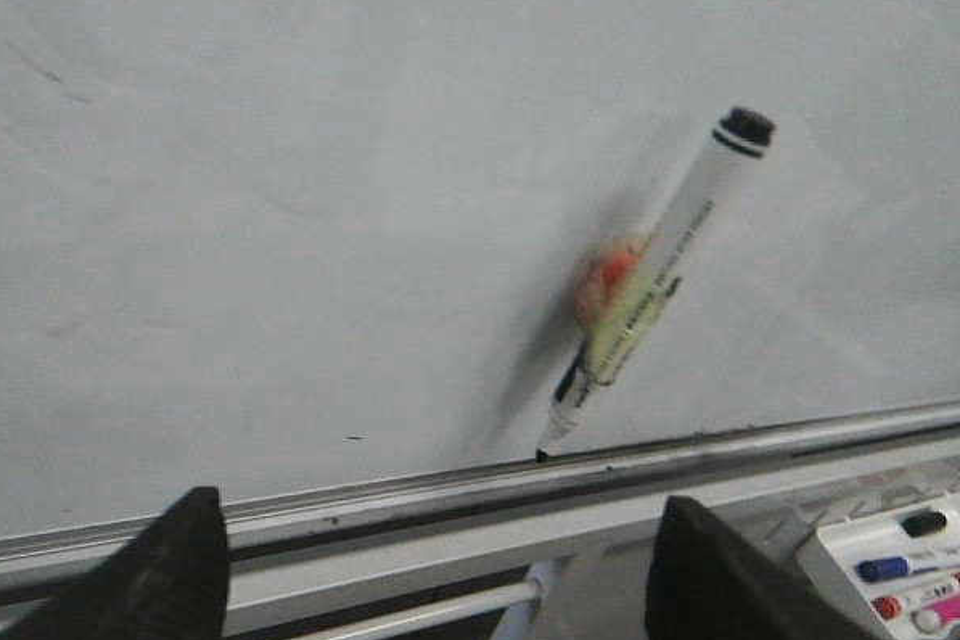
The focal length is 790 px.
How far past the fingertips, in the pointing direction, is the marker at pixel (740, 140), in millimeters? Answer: 120 millimeters
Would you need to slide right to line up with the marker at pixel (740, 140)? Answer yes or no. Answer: Yes
